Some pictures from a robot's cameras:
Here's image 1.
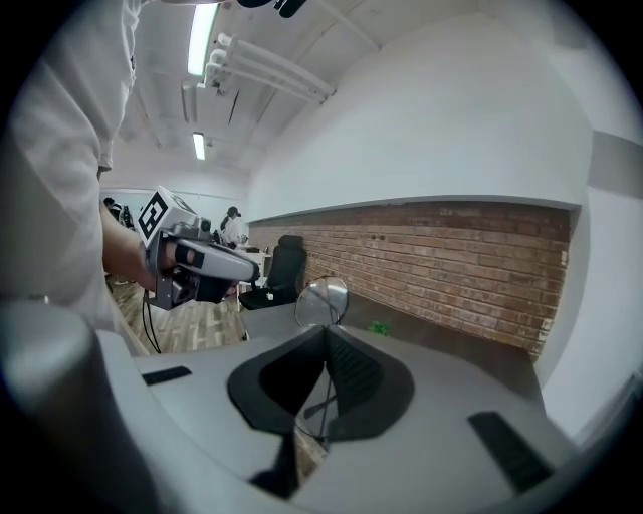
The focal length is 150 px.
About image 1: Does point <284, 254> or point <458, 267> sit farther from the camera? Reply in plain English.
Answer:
Point <284, 254> is further.
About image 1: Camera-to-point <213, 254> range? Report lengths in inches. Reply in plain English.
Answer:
It's about 6.3 inches away.
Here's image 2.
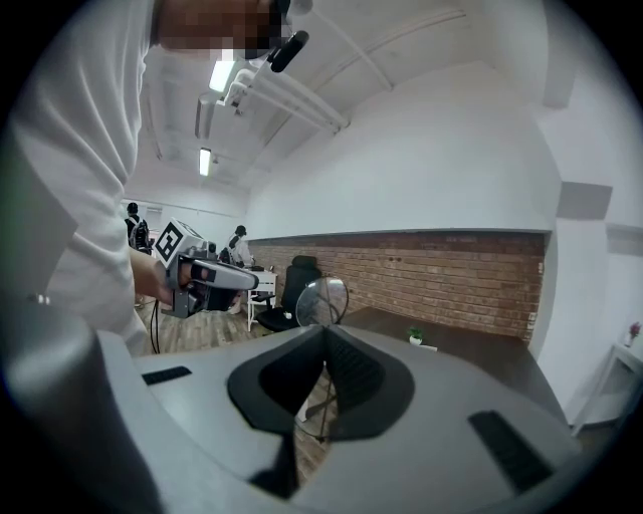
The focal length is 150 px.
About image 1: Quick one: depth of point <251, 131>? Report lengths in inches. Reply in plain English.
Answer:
That's 95.9 inches.
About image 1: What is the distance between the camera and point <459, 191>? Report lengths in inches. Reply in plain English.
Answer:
Roughly 20.9 inches from the viewpoint.
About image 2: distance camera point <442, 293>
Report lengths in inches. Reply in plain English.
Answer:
It's roughly 35.5 inches from the lens.
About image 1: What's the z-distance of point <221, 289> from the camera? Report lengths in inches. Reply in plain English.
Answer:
8.2 inches or so.
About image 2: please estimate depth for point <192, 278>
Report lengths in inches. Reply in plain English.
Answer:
Approximately 8.2 inches.
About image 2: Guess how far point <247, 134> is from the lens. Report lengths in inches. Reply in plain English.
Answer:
Roughly 86.6 inches from the viewpoint.
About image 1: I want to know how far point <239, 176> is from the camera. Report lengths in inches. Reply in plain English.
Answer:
The camera is 169.0 inches from point <239, 176>.
